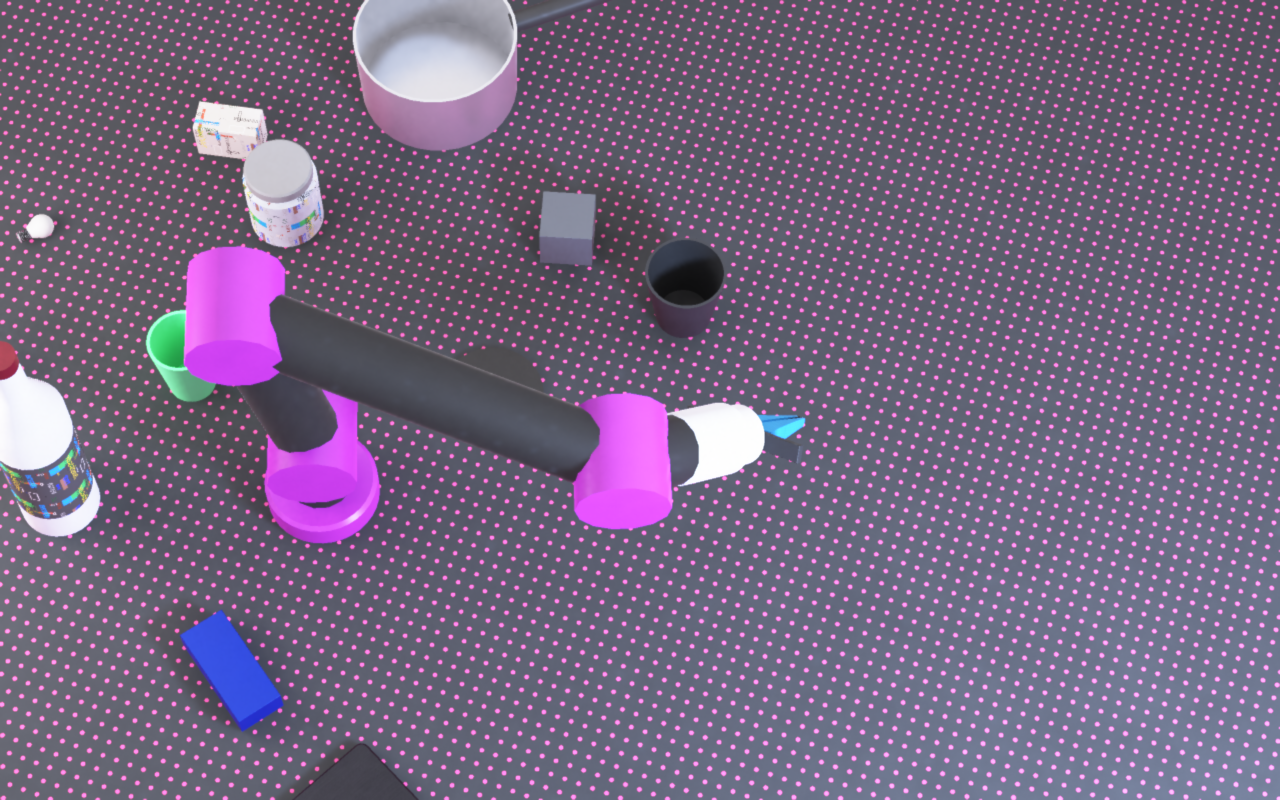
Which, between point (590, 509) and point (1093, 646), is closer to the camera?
point (590, 509)

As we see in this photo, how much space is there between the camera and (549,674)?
246.6 cm

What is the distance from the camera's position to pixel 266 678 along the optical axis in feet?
7.974

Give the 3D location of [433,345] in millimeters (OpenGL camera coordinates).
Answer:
(-209, 55, -2626)

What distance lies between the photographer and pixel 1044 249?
2689 mm

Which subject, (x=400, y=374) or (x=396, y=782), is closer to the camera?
(x=400, y=374)

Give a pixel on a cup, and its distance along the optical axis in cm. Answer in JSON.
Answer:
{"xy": [685, 285], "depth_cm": 264.9}

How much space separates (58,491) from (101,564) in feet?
0.339

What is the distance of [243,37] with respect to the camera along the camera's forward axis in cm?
279.4

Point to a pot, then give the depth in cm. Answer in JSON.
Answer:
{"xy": [444, 65], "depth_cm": 277.7}

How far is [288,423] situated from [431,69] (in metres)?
0.581

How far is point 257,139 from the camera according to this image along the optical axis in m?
2.690

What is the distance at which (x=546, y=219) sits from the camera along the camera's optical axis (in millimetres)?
2633

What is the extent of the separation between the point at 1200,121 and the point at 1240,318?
0.240 m

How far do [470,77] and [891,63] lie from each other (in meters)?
0.453

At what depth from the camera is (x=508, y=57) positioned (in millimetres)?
2673

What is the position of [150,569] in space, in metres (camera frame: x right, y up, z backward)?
(-0.474, -0.164, -2.509)

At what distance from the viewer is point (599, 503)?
221.7cm
